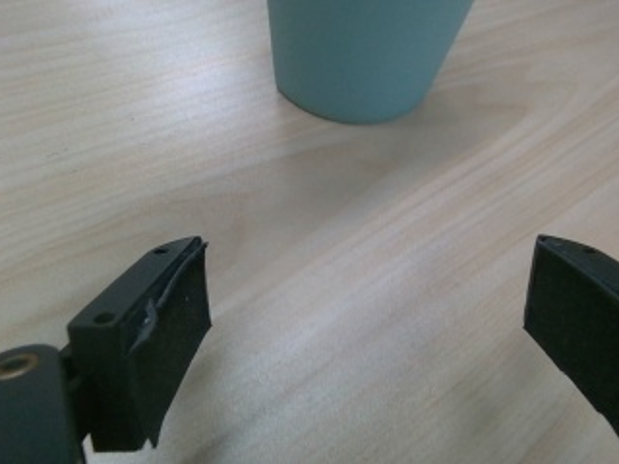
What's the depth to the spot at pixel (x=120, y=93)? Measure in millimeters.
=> Approx. 168 mm.
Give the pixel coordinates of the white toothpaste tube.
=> This photo doesn't show any white toothpaste tube.
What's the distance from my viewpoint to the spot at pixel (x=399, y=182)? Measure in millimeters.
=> Approx. 155 mm.
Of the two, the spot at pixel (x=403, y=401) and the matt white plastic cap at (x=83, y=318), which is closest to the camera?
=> I can't see the matt white plastic cap here.
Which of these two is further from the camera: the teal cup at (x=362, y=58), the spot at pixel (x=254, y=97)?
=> The spot at pixel (x=254, y=97).
